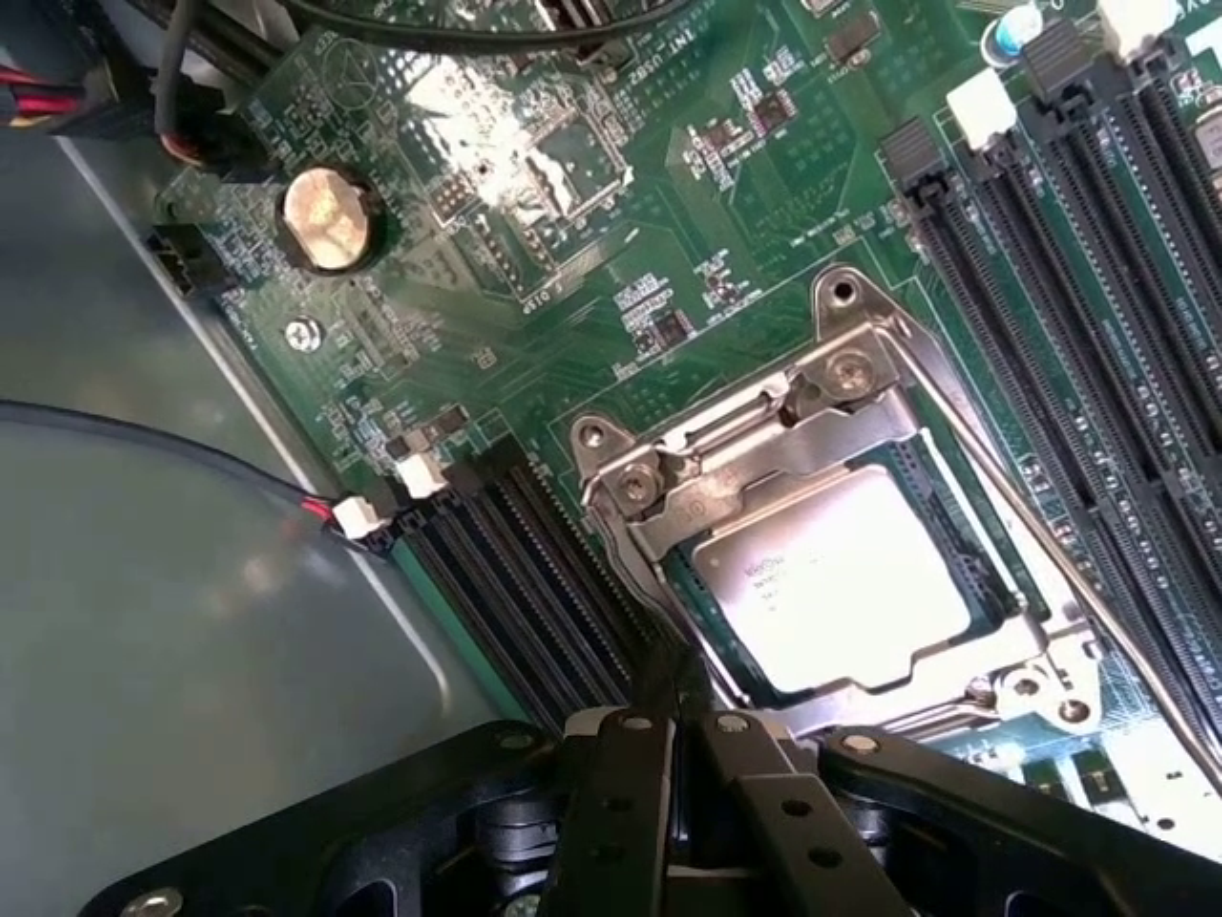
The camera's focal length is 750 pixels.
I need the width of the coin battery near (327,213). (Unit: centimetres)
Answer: 2.2 cm
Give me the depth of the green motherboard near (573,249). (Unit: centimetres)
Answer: 14.6 cm
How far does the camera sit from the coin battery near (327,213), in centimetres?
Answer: 15.3 cm
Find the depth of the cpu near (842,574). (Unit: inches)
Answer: 5.7 in
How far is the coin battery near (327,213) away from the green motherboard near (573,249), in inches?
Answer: 2.0 in
